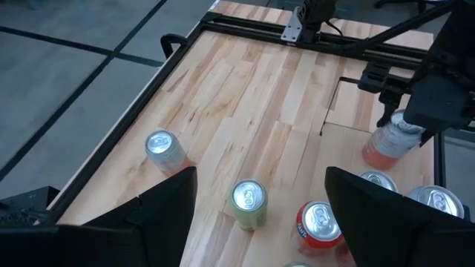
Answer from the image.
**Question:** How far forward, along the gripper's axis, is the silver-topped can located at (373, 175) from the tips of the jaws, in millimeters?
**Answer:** About 215 mm, forward only.

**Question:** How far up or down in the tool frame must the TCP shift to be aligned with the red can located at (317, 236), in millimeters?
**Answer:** The up/down move of the end effector in its own frame that lines it up with the red can located at (317, 236) is 175 mm down.

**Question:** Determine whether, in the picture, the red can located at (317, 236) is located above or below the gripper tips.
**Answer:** The red can located at (317, 236) appears below the gripper tips in the picture.

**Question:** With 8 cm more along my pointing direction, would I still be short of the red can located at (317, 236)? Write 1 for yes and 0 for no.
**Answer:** 1

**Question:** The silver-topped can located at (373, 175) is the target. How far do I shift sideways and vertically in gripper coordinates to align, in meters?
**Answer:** The gripper should go 0.187 m right and 0.119 m down.

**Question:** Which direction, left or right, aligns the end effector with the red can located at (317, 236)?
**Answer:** Easy: right.

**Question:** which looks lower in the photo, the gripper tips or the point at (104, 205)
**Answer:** The point at (104, 205) is lower in the photo.

